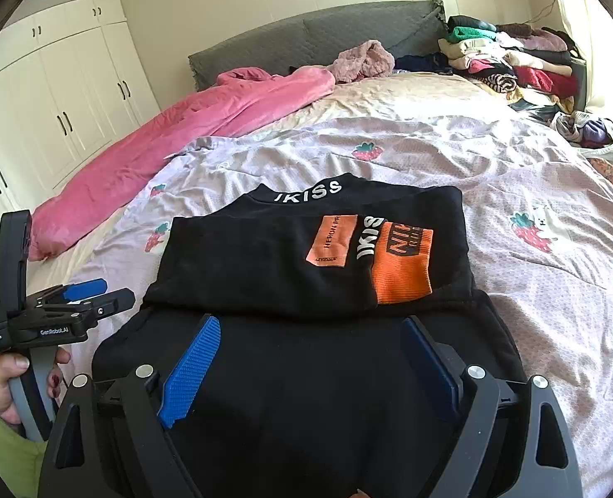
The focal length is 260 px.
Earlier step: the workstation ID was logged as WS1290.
How far away from the viewer does the black sweatshirt at (296, 344) sit?
About 193mm
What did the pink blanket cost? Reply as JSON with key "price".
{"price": "can't tell from the photo"}
What's the camera's distance to pixel (479, 108)?
About 573mm
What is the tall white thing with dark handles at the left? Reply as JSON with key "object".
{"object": "wardrobe"}
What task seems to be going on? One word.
Folding
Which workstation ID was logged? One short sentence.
The logged workstation ID was WS1290.
